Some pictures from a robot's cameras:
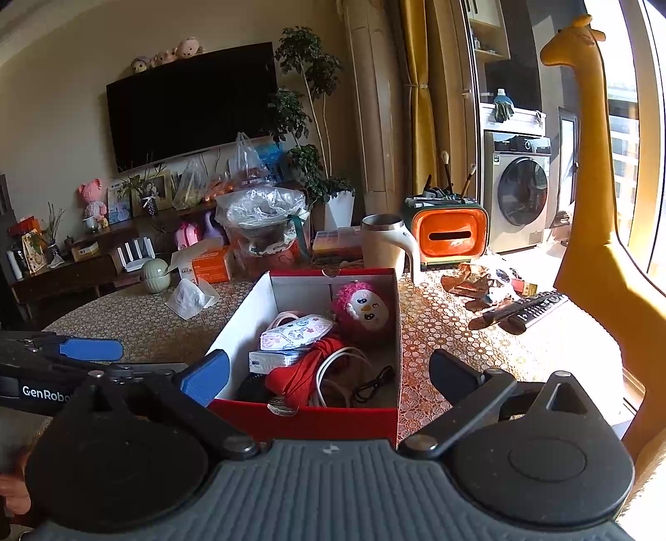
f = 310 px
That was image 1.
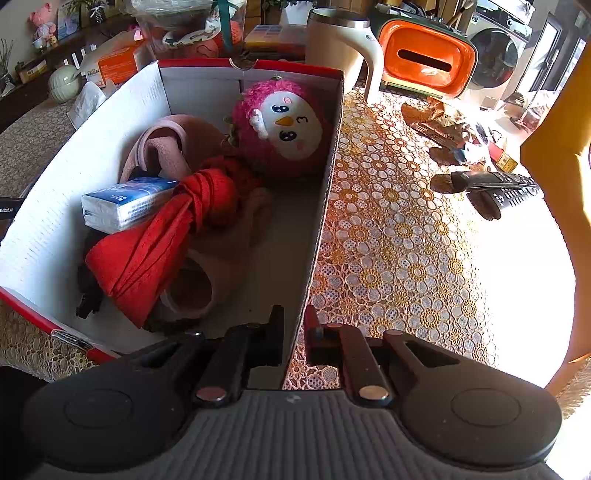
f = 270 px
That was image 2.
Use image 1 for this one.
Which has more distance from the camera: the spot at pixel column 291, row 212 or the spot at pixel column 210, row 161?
The spot at pixel column 210, row 161
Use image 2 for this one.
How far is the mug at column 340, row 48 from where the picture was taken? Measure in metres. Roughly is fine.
0.3 meters
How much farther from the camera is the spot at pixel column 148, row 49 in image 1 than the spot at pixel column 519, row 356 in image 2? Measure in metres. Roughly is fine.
1.2 meters
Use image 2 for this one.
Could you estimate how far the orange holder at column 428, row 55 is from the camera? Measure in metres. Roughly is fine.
0.3 meters
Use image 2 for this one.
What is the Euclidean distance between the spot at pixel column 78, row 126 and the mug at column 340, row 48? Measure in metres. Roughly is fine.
0.5 meters
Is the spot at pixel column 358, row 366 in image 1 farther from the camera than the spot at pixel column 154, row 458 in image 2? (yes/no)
Yes
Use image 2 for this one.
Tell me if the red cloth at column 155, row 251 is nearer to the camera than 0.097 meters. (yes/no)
No
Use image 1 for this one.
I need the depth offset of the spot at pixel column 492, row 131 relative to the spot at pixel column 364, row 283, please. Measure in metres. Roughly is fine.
1.1 meters
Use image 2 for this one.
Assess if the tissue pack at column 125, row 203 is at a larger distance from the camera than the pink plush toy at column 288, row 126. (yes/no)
No
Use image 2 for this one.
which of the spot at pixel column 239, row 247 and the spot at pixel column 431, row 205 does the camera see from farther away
The spot at pixel column 431, row 205
